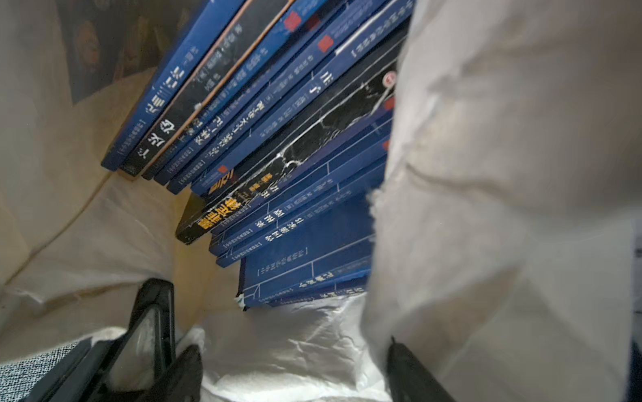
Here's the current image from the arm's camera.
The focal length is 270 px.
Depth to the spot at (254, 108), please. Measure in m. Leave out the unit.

0.145

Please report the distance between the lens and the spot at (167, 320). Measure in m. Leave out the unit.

0.158

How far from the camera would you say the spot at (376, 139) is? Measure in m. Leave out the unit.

0.146

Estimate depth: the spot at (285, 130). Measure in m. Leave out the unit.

0.152

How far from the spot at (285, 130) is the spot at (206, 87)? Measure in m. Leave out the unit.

0.044

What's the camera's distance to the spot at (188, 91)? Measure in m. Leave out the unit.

0.133

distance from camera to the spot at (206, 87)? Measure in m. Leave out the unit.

0.132

